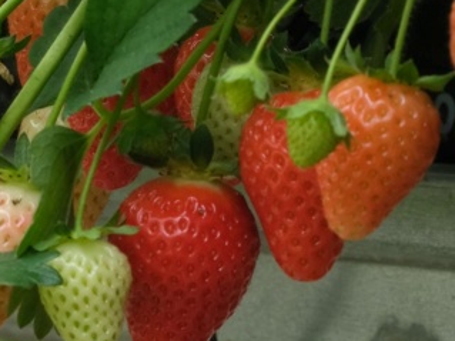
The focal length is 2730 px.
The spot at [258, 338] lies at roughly 785mm from the camera.
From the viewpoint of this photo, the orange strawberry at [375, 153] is 574mm away.
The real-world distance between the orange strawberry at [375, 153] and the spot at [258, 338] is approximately 218mm.
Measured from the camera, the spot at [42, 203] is 577mm away.
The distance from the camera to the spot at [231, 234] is 611mm.
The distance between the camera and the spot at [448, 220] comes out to 688mm.
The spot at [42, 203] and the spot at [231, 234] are 57mm apart.
